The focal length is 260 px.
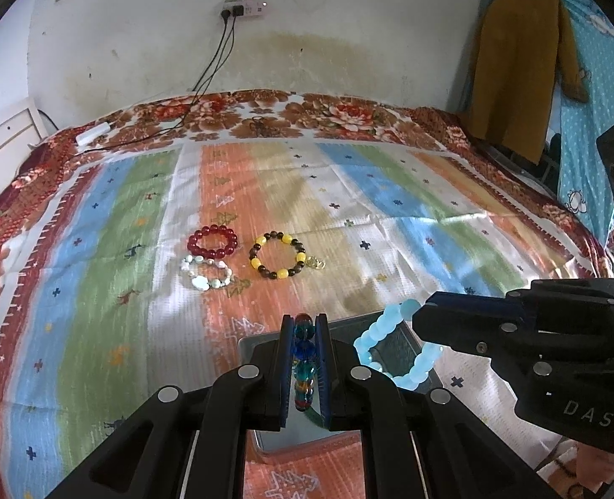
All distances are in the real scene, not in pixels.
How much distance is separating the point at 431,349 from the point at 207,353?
0.676 feet

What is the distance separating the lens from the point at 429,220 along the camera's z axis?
0.469 meters

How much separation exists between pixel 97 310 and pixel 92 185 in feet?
1.327

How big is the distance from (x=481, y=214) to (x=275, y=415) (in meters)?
0.658

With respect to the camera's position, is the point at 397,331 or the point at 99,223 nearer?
the point at 397,331

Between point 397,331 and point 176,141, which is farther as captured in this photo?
point 176,141

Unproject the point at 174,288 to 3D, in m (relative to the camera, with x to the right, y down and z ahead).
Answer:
(-0.160, 0.045, 0.283)

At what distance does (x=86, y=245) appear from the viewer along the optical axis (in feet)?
1.012

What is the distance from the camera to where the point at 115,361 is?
0.192m

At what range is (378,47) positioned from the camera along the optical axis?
86.3 cm

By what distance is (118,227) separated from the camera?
0.349 m

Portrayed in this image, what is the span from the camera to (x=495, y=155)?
922mm

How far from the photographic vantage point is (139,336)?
22.2cm

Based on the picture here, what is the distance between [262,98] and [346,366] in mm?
1016

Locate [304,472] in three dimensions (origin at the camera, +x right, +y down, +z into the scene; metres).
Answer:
(-0.002, 0.178, 0.151)

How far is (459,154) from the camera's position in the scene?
3.055ft

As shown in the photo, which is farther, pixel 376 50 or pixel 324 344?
pixel 376 50

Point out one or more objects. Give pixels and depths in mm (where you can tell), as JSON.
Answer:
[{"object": "pale blue bracelet", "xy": [392, 349]}, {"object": "grey metal tray", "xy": [248, 347]}, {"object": "red bracelet", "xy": [212, 240]}, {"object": "multicolour bead bracelet", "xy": [302, 362]}, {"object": "striped bedspread", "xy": [89, 277], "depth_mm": 265}]
